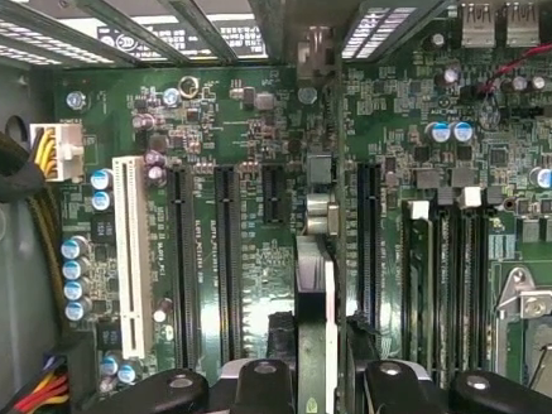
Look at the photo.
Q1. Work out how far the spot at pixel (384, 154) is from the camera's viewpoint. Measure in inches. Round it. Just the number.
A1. 8

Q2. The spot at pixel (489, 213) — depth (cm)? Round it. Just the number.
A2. 21

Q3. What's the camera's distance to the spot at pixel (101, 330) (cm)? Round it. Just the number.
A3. 23

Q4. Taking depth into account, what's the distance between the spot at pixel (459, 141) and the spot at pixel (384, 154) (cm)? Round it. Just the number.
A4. 3

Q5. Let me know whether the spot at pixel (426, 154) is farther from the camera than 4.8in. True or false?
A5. true

